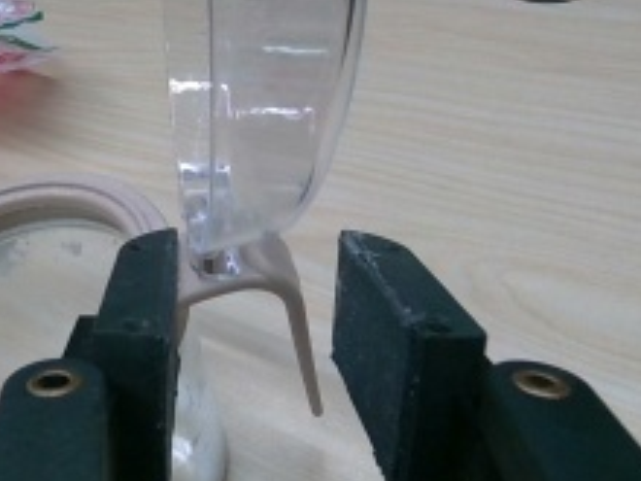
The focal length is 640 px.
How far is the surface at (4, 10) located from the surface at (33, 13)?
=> roughly 2.2 cm
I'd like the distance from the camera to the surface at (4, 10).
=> roughly 34.9 cm
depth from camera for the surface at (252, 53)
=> roughly 8.3 cm
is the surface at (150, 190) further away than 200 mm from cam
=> yes
